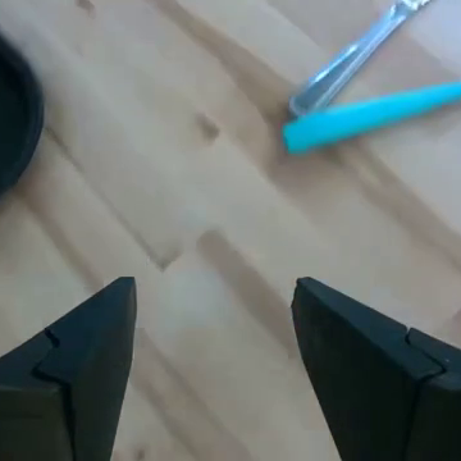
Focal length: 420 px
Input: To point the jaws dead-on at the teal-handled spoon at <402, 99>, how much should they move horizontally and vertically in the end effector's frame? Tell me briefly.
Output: Go 0.120 meters right and 0.041 meters up.
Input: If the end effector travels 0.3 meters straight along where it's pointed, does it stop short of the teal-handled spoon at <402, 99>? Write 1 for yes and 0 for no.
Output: 0
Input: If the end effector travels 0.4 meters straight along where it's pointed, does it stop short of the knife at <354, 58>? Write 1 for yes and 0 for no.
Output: 0
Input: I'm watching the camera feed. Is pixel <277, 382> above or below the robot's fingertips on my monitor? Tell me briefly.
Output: In the frame, pixel <277, 382> is below the robot's fingertips.
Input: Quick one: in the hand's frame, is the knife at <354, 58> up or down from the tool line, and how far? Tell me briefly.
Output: It's 0.065 meters up in the gripper's frame.
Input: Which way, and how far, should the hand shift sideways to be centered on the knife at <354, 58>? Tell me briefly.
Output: That's 0.099 meters right.
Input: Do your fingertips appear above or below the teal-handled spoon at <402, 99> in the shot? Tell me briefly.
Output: The fingertips appear below the teal-handled spoon at <402, 99> in the shot.
